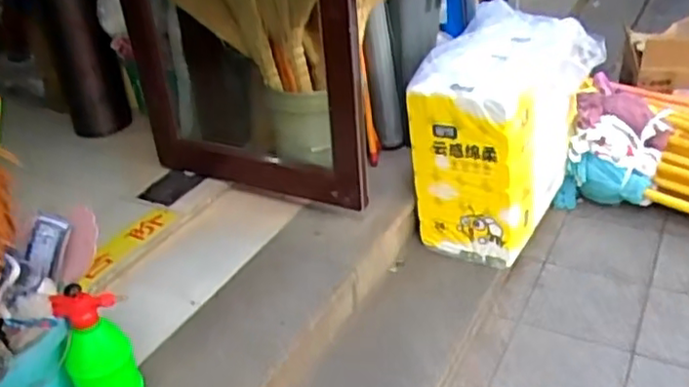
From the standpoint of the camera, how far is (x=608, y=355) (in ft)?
6.151

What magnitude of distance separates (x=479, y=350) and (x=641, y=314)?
0.528 m

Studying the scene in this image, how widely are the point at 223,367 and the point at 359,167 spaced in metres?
0.733

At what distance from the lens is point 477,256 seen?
2.111 m

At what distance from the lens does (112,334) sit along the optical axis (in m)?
1.297

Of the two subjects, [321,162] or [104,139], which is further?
[104,139]

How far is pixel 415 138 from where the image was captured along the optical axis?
203.4 centimetres

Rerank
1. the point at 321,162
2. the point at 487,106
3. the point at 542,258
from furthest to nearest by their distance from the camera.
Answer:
1. the point at 542,258
2. the point at 321,162
3. the point at 487,106

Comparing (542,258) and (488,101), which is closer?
(488,101)

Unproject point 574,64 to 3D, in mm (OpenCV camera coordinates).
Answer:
(713, -399, 2091)

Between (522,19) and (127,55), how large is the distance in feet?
4.586

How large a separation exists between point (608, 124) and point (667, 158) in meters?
0.236

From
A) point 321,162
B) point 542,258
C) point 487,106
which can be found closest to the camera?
point 487,106

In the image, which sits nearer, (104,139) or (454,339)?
(454,339)

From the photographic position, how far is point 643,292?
6.968 feet

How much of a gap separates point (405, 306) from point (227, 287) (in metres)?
0.528

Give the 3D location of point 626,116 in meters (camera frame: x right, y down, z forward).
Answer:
(1.047, -0.286, 2.507)

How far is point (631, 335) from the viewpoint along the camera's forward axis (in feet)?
6.379

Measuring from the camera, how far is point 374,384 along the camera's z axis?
170.4 cm

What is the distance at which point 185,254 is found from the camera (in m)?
2.037

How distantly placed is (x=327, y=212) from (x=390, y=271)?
0.271 meters

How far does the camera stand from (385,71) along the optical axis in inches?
84.34

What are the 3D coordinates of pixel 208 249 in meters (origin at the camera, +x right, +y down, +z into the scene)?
(-0.426, 0.174, 2.071)
